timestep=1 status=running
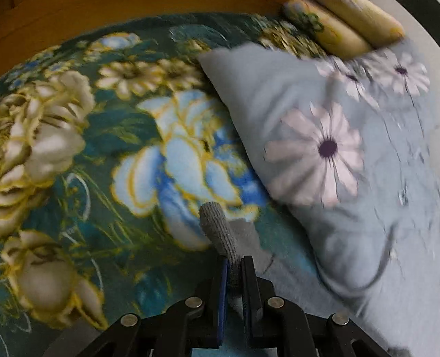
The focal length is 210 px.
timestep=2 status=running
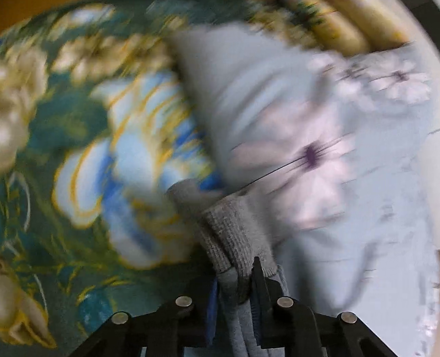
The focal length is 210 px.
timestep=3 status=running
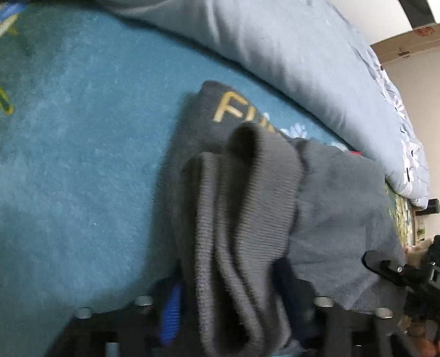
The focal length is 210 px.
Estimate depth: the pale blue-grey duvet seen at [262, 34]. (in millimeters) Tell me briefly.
Close to 143 millimetres.

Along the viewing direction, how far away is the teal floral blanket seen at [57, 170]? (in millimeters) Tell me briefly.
90 millimetres.

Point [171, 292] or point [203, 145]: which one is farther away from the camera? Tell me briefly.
Point [203, 145] is the farther one.

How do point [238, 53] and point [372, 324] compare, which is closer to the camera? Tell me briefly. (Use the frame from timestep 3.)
Point [372, 324].

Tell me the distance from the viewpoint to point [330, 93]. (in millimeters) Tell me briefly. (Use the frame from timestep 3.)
About 196 millimetres.

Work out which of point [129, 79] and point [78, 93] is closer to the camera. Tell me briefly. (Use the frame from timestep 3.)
It looks like point [78, 93] is nearer.

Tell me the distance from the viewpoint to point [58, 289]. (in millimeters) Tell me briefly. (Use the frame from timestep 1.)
130 millimetres.

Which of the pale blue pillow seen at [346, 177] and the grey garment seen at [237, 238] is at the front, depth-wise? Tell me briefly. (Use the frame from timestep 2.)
The grey garment is in front.

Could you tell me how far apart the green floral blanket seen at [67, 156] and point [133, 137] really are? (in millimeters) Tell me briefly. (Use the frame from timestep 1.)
Somewhere around 78 millimetres.

